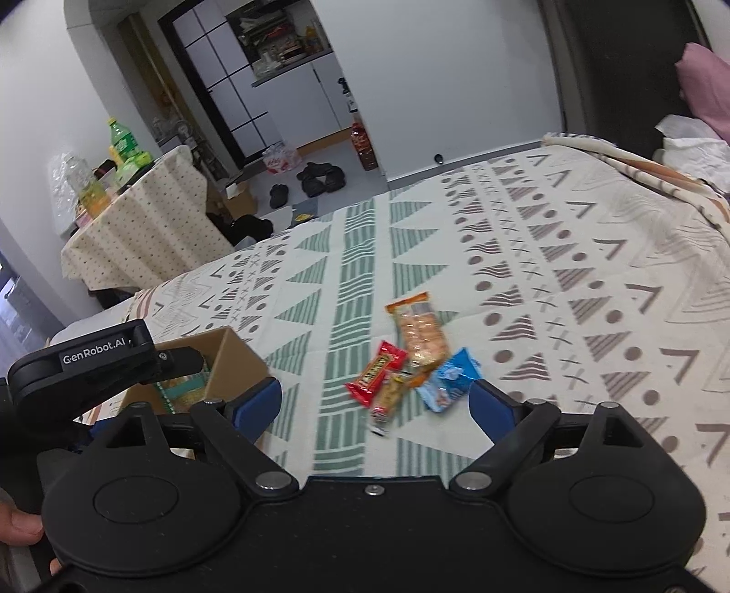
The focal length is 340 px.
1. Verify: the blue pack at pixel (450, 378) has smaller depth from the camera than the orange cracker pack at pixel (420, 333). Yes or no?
Yes
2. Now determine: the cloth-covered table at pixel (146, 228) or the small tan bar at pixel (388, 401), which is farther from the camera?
The cloth-covered table
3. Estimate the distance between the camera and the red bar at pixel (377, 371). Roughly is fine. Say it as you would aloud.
Thirty-three centimetres
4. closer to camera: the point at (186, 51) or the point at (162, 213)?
The point at (162, 213)
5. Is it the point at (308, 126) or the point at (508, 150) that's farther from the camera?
The point at (308, 126)
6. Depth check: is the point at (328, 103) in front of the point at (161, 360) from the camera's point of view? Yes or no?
No
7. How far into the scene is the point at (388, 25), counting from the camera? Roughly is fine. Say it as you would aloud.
One hundred three centimetres
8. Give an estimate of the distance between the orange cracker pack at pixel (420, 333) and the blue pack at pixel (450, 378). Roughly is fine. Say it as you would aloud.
Seven centimetres
